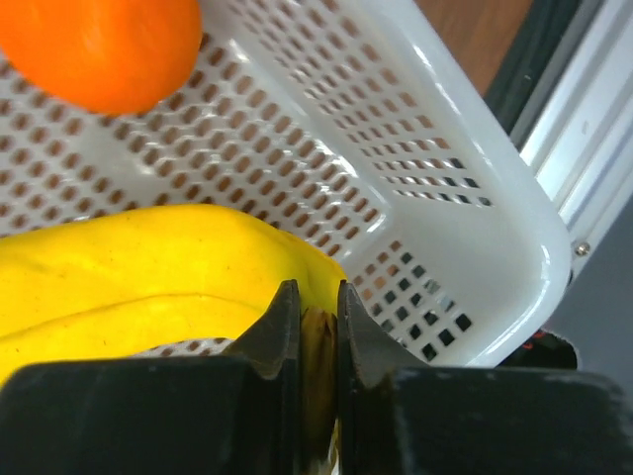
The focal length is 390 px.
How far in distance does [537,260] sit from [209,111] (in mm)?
174

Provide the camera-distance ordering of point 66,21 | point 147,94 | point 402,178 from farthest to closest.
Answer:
point 402,178, point 147,94, point 66,21

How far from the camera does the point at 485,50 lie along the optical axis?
22.3cm

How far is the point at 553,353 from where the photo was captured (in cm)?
29.4

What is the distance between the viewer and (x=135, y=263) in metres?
0.16

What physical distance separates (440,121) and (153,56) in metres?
0.11

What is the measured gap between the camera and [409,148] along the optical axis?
6.53 inches

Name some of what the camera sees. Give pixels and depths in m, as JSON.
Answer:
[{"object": "orange", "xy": [100, 45], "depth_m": 0.131}]

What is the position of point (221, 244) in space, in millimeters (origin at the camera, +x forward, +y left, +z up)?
(165, 44, -1)

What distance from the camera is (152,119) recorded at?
0.21m

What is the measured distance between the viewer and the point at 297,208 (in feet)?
0.76

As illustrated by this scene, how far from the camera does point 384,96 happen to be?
146 mm

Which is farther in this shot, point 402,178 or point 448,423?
point 402,178

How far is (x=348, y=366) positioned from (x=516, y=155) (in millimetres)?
98

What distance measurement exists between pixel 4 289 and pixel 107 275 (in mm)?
36

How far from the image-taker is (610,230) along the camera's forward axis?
0.27 metres

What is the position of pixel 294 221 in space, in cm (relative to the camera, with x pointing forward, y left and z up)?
(23.5, 1.8, 1.3)
